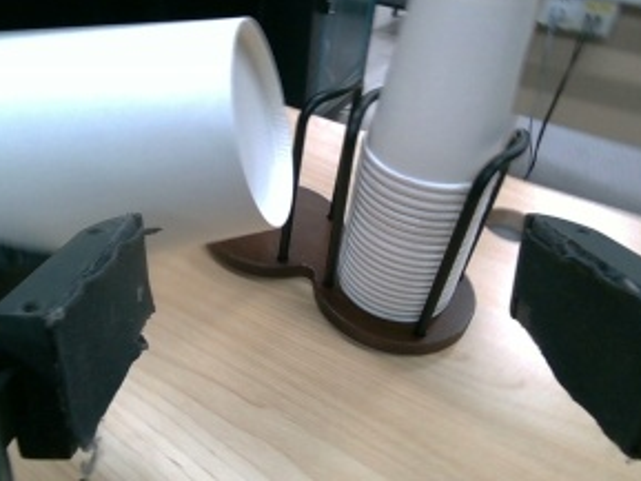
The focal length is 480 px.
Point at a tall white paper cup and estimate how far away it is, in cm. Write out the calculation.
Location: (440, 129)
Opposite edges: (396, 55), (512, 91)
Size in the image = √((512 - 396)² + (91 - 55)²) = 121 px
Physical size ≈ 5.6 cm
Depth = focal length · physical size / size in the image = 480 · 5.6 / 121 = 22.2 cm
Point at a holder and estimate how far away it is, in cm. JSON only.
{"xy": [262, 253], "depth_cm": 33.5}
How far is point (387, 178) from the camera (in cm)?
24.7
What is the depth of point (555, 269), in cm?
8.1
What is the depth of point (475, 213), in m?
0.243
